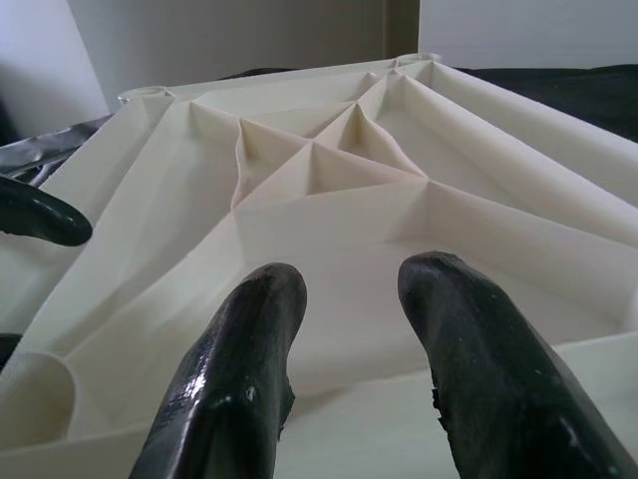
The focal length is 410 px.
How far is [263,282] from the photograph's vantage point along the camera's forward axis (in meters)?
0.08

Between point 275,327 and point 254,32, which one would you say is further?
point 254,32

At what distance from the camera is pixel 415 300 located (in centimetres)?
8.9

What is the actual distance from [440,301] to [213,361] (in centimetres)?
4.3

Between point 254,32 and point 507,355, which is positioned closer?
point 507,355

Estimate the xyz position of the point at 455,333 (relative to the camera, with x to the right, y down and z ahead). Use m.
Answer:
(0.024, 0.017, 0.070)

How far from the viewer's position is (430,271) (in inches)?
3.31

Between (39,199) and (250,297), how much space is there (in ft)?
0.43

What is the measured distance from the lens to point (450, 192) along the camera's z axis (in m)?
0.15

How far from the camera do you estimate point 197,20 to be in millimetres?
856

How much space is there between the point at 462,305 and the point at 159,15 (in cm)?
98.5

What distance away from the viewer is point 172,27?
861 millimetres

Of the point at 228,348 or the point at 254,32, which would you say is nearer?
the point at 228,348

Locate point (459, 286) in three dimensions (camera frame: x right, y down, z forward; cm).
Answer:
(2.6, 1.0, 7.4)

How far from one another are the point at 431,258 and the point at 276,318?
0.04 meters

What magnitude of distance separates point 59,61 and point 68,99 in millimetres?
76

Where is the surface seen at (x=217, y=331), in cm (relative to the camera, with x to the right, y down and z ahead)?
(-1.7, 1.6, 6.8)

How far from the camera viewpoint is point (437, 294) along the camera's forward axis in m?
0.08

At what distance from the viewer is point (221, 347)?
6.5 centimetres

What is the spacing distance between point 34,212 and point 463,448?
6.54 inches

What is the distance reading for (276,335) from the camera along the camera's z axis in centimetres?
7.1
